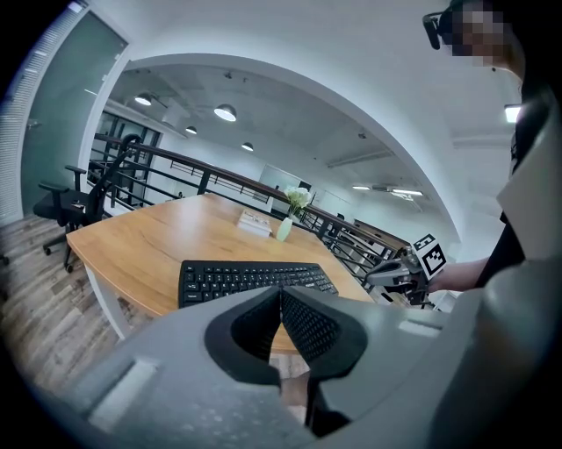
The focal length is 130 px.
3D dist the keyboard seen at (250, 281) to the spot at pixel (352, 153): 5.3 metres.
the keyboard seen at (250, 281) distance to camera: 0.3 metres.
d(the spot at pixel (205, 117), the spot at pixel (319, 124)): 4.7 metres.
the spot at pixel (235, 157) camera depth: 5.6 metres.
